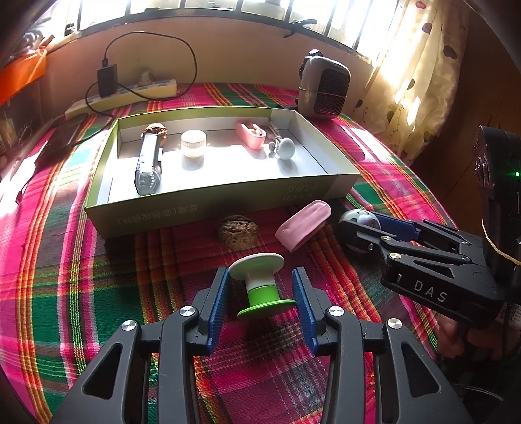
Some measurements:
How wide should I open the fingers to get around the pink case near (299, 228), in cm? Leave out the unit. 2
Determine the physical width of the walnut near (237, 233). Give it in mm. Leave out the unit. 26
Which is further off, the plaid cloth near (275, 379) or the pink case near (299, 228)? pink case
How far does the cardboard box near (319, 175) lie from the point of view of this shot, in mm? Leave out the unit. 162
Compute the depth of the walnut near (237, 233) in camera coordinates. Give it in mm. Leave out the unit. 126
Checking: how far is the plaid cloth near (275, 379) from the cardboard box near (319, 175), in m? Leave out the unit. 0.15
